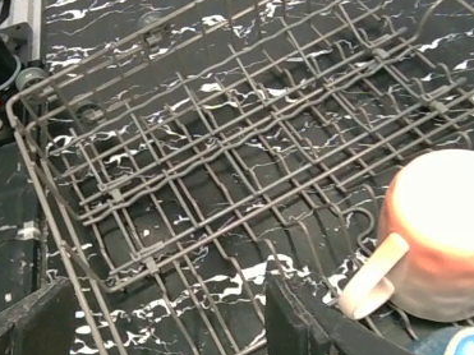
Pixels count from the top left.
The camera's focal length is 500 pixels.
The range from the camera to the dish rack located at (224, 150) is 18.2 in.
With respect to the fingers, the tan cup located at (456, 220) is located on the right.
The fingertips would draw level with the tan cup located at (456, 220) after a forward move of 4.1 in.
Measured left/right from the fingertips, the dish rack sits 1.5 in to the right.
